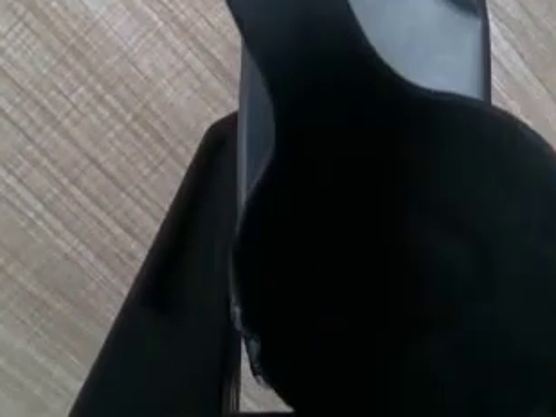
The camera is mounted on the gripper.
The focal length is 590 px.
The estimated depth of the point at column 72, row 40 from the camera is 17 centimetres.
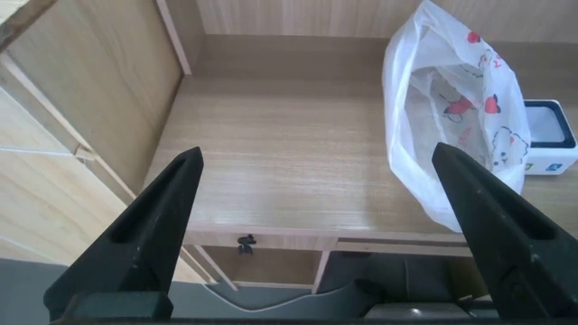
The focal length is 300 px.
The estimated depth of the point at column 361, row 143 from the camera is 53 centimetres.
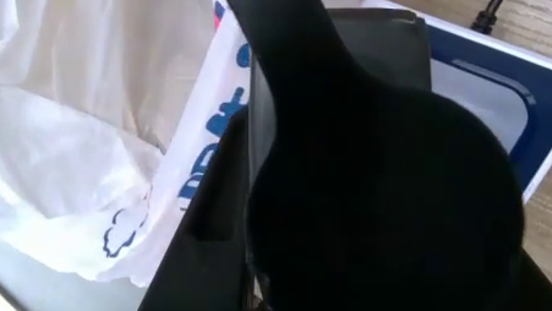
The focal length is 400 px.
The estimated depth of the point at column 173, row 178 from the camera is 16 centimetres.
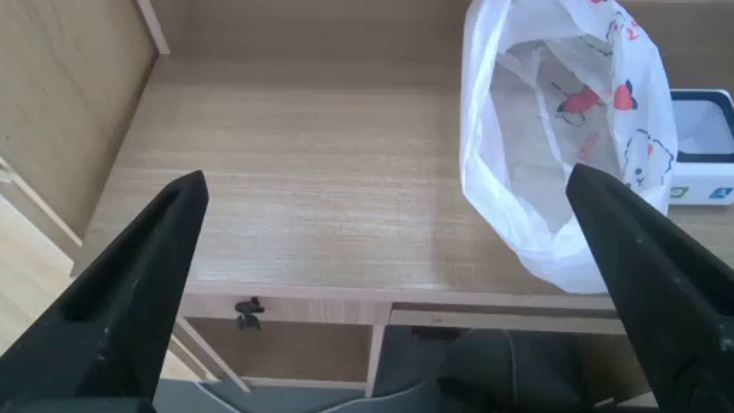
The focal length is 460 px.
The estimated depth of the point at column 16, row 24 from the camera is 39 centimetres.
